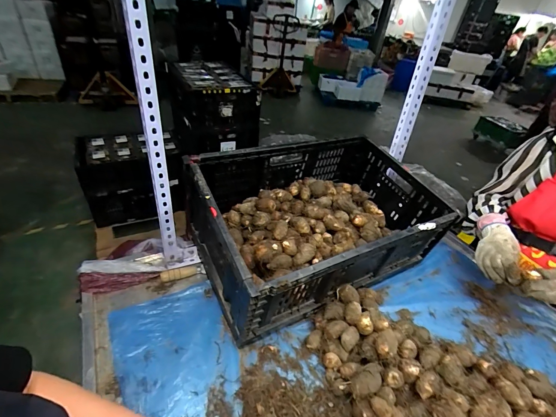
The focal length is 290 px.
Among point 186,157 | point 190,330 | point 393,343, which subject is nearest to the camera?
point 393,343

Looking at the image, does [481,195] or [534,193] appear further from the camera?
[481,195]

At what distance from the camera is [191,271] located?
74.2 centimetres

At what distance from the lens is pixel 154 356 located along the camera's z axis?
0.574 meters

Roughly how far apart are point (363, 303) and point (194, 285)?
412 mm

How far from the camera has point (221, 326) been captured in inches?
25.24

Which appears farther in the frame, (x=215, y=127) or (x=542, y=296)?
(x=215, y=127)

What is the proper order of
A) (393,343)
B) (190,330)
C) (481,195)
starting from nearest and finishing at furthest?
(393,343), (190,330), (481,195)

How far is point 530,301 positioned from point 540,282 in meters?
0.173

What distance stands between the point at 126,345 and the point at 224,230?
317mm

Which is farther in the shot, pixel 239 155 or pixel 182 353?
pixel 239 155

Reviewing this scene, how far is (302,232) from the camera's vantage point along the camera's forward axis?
2.496 feet

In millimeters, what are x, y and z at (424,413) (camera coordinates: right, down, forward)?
(255, 357, 496)

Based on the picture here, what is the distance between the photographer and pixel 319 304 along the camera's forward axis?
0.674 metres

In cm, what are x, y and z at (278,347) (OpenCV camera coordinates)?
(0.1, 30.2, 62.0)

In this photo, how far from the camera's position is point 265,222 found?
0.758 m

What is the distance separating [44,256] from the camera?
1.790m

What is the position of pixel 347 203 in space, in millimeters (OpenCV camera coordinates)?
(201, -13, 823)

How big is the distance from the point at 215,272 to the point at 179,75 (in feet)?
5.880

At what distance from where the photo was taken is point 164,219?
68.8cm

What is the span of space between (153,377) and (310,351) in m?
0.314

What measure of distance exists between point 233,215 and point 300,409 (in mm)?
479

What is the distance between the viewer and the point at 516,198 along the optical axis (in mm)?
800
